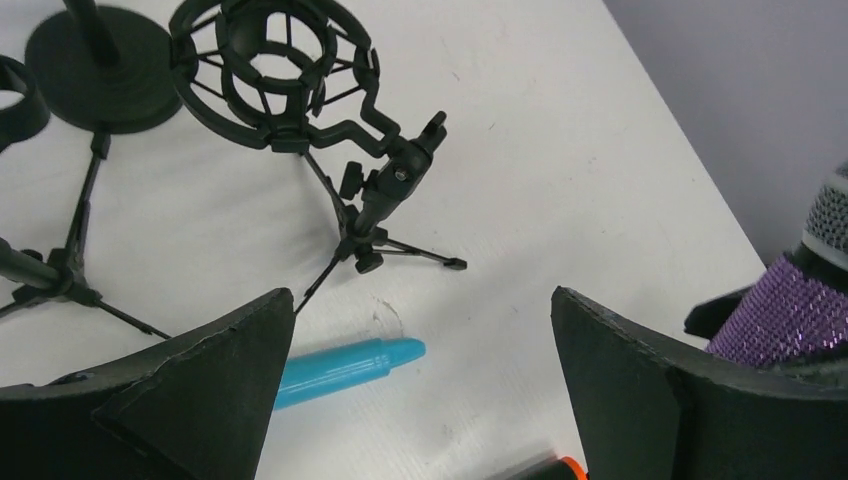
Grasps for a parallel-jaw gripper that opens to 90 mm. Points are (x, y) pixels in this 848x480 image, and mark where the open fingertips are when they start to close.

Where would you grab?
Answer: [[348, 331], [362, 395]]

